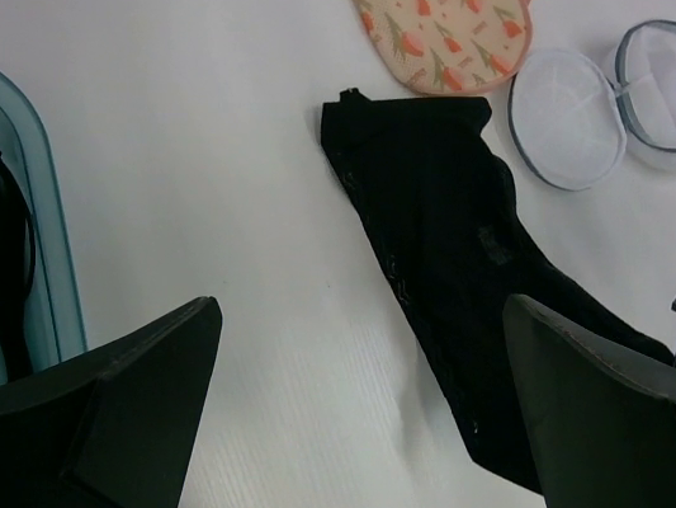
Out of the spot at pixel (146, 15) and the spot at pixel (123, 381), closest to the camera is the spot at pixel (123, 381).
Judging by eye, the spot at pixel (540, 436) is 12.0 cm from the camera.
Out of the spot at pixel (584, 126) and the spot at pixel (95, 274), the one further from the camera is the spot at pixel (584, 126).
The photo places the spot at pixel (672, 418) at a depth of 6.8 cm.
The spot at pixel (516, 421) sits 37.7 cm from the camera.
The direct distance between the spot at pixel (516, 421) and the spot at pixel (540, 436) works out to 28.5 cm.
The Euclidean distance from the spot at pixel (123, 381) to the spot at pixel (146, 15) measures 41.1 cm.
